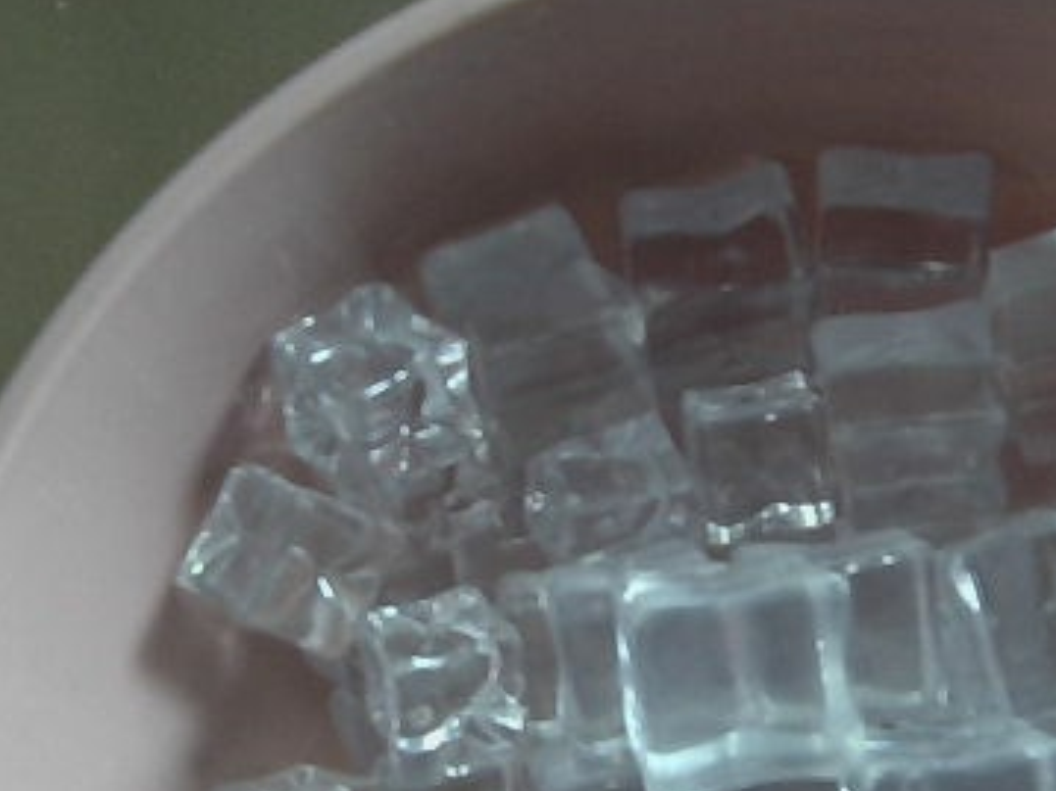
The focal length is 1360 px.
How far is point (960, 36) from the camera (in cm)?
14.7
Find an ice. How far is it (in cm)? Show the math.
Pixel: (283, 557)
Endpoints: (203, 522), (371, 600)
Size in the image = sqrt((371 - 203)**2 + (600 - 522)**2) = 185 px
Real size ~ 2.3 cm
Distance from the camera = focal length * real size / size in the image = 1360 * 2.3 / 185 = 16.9 cm
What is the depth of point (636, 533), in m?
0.18
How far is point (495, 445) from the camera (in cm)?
17.5
